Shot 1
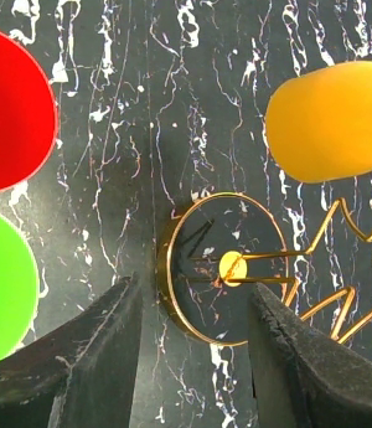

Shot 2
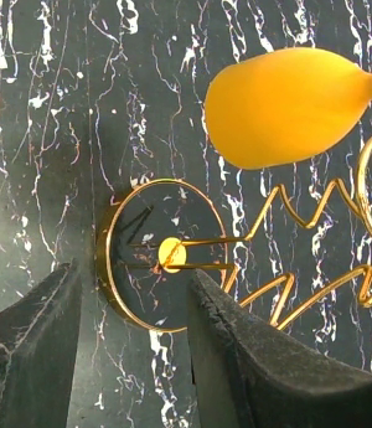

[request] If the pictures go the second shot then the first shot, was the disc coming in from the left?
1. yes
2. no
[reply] 1
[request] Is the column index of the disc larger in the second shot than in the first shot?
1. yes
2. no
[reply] 2
